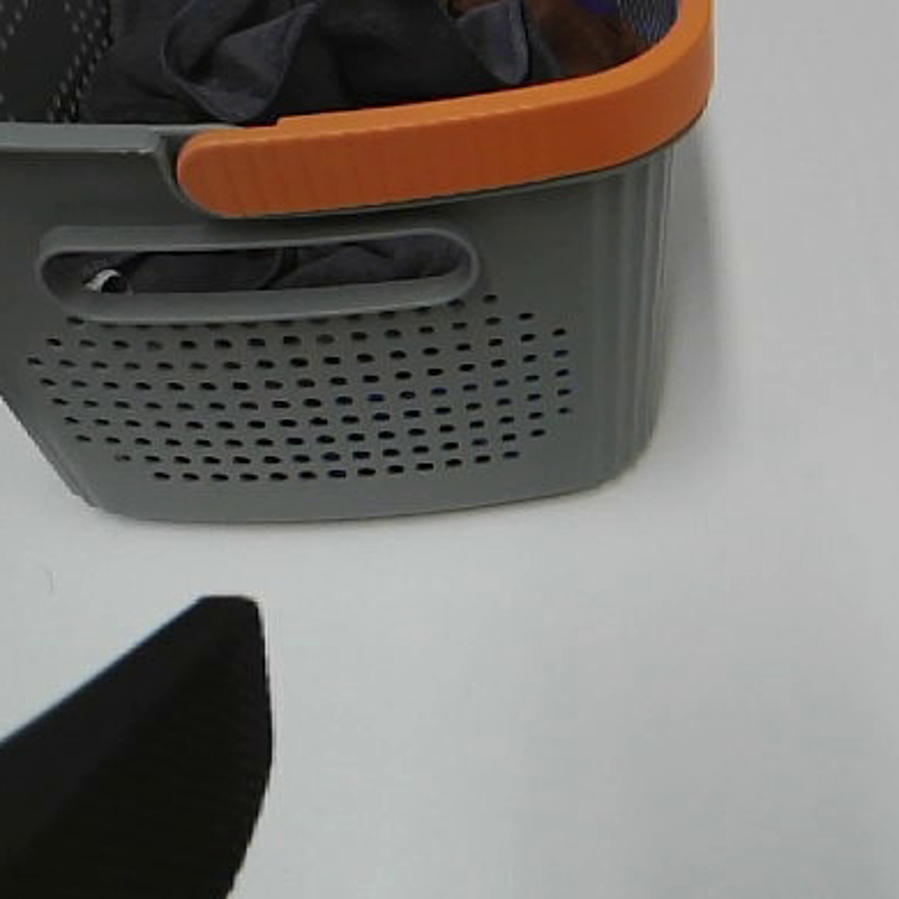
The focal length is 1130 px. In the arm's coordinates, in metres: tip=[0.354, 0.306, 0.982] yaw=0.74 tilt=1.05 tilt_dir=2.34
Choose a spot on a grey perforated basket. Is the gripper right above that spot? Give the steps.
Grey perforated basket: at (342, 402)
Where the gripper would land: below the image
Gap right in the image ≈ -0.092 m
Gap up in the image ≈ 0.177 m
Image right, in the arm's axes = (cos(yaw), sin(yaw)) = (cos(0.74), sin(0.74)) = (0.738, 0.674)
Image up, in the arm's axes = (-sin(yaw), cos(yaw)) = (-0.674, 0.738)
Move = gap right × image right + gap up × image up = -0.092 × (0.738, 0.674) + 0.177 × (-0.674, 0.738) = (-0.187, 0.069) m
Goal = tip + move = (0.354, 0.306) + (-0.187, 0.069) = (0.167, 0.375) m
Distance to move = √((-0.187)² + 0.069²) = 0.199 m
Lined up (within 0.02 m)? 0.199 ≥ 0.02, so no
